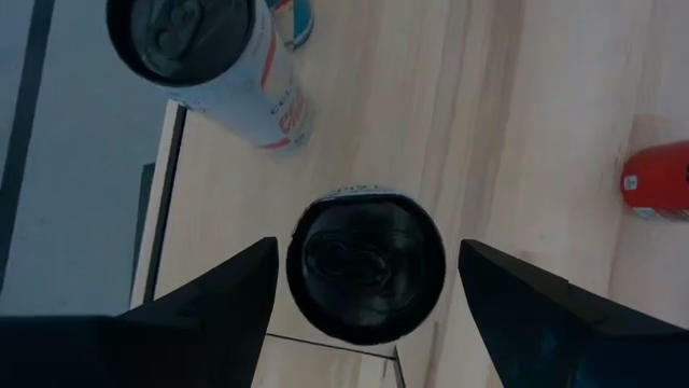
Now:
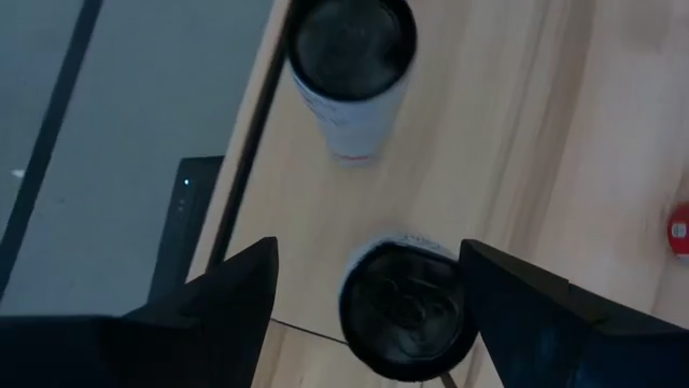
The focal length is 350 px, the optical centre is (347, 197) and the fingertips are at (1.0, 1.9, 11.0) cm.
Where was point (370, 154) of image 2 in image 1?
[292, 138]
